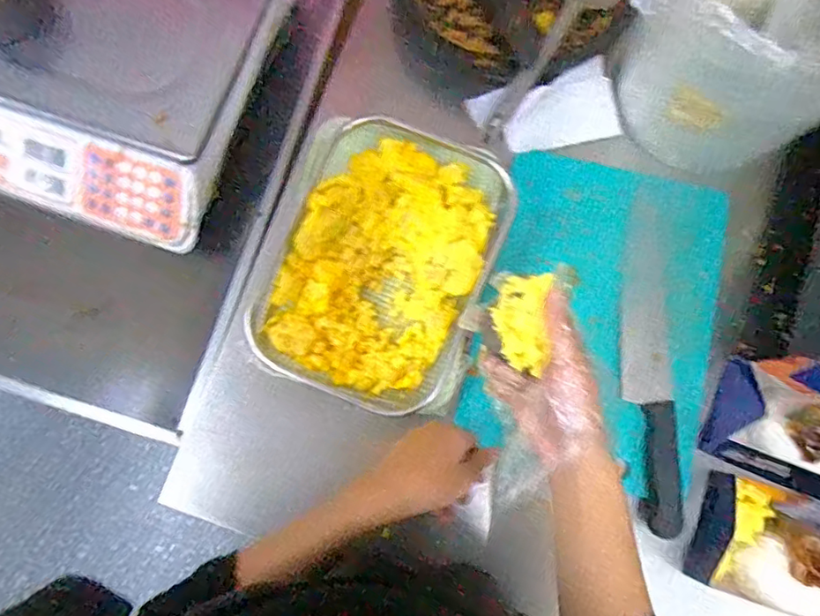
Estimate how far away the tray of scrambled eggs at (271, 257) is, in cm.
61.3
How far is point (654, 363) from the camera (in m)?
0.590
